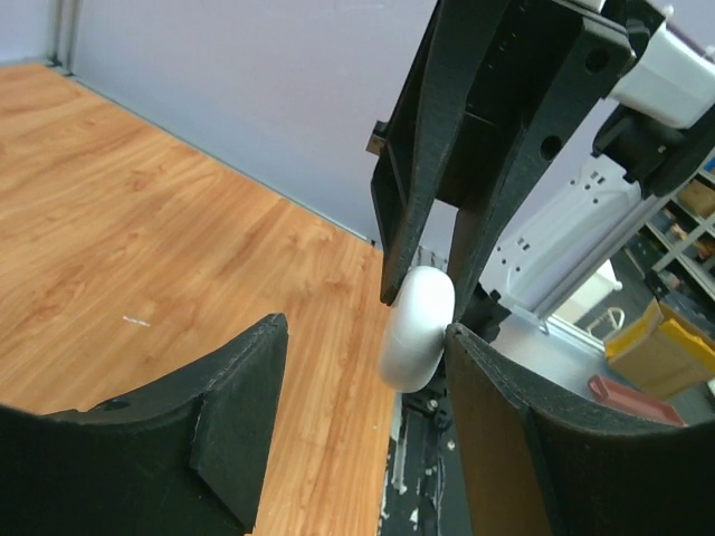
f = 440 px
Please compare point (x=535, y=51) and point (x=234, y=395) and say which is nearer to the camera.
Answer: In the comparison between point (x=535, y=51) and point (x=234, y=395), the closer to the camera is point (x=234, y=395).
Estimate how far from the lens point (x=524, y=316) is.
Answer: In this image, the depth of point (x=524, y=316) is roughly 34.0 inches.
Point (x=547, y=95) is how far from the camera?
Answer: Point (x=547, y=95) has a depth from the camera of 6.4 inches.
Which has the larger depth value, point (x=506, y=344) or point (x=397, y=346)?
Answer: Between point (x=506, y=344) and point (x=397, y=346), the greater distance from the camera belongs to point (x=506, y=344).
